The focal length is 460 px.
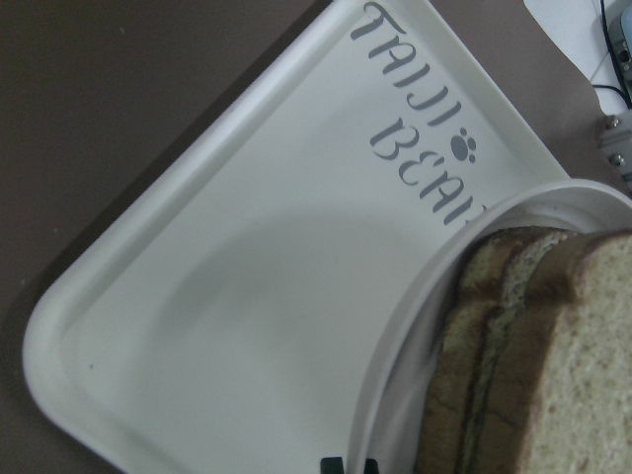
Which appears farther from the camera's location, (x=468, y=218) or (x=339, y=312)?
(x=468, y=218)

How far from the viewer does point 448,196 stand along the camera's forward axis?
0.870ft

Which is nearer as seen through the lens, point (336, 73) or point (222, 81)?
point (222, 81)

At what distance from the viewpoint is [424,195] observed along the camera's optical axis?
0.258 meters

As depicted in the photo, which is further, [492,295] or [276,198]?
[276,198]

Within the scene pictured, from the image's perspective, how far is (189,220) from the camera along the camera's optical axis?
0.661 feet

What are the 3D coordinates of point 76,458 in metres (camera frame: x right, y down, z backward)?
(-0.092, 0.084, -0.176)

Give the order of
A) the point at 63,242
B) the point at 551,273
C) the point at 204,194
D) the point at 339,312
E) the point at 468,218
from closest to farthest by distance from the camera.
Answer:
the point at 551,273 → the point at 63,242 → the point at 204,194 → the point at 339,312 → the point at 468,218

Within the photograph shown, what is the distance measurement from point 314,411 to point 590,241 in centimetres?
13.8

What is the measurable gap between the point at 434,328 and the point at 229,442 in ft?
0.339

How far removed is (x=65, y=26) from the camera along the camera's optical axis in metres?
0.190

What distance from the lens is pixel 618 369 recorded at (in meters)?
0.152

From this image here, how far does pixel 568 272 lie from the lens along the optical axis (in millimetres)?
140

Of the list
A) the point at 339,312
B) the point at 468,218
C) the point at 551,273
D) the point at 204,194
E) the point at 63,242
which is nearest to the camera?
the point at 551,273

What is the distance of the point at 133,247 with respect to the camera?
0.188 meters

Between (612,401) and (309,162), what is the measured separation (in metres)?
0.158

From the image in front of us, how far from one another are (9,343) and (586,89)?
14.80 inches

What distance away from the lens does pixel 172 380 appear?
7.53 inches

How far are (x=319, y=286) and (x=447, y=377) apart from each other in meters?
0.085

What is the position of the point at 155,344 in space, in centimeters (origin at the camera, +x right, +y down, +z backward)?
(-6.7, 4.3, -19.0)

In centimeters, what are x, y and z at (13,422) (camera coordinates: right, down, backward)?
(-11.2, 6.7, -16.8)

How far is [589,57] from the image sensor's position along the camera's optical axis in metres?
0.505

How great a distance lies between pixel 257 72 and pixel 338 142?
0.173 ft
